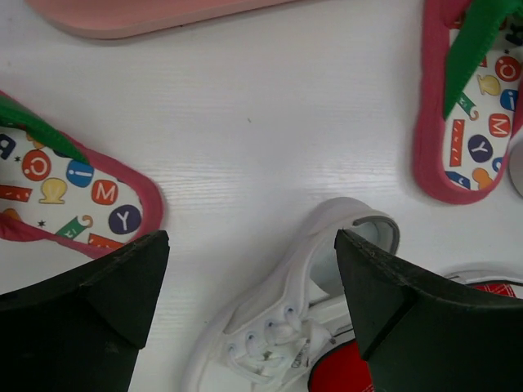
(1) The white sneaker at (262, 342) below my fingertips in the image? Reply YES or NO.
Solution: YES
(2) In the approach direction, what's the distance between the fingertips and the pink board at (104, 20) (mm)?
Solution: 219 mm
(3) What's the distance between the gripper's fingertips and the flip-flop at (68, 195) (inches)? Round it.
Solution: 8 in
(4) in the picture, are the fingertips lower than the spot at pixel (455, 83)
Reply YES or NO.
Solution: YES
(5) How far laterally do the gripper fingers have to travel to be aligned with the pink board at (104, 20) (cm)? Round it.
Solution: Left by 13 cm
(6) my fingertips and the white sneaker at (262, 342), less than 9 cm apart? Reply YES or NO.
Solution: NO
